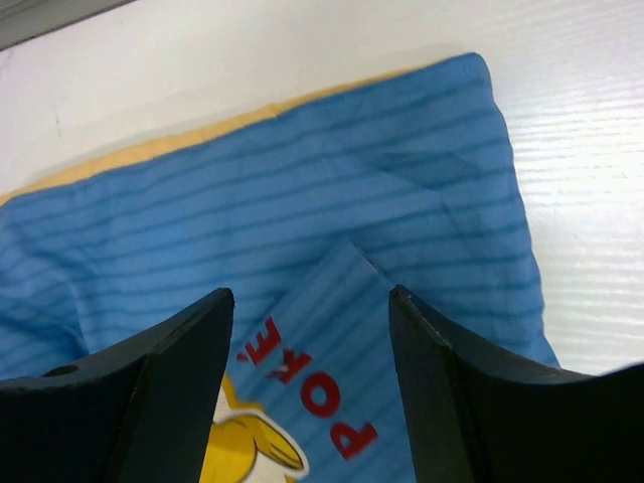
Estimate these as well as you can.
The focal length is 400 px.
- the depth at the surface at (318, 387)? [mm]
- I'd say 183 mm.
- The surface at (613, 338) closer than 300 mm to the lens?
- Yep.
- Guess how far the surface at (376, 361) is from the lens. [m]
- Looks like 0.173 m.
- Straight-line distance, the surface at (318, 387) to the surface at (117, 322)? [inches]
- I'd say 5.7 in.
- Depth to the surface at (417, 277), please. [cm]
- The camera is 17.1 cm from the surface at (417, 277).
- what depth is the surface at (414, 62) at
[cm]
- Its depth is about 17.8 cm.
